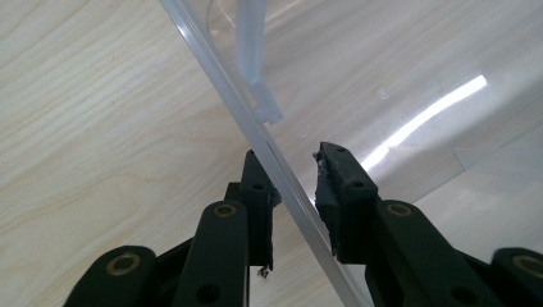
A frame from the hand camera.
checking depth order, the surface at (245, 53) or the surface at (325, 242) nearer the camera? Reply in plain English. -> The surface at (325, 242) is closest.
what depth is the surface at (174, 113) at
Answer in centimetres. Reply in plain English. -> That's 17.1 centimeters.
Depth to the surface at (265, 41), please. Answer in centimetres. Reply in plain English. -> The surface at (265, 41) sits about 16.9 centimeters away.
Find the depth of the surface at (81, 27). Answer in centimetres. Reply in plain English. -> Roughly 17.0 centimeters from the viewpoint.
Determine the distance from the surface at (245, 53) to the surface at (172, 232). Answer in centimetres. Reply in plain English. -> Somewhere around 12.0 centimeters.
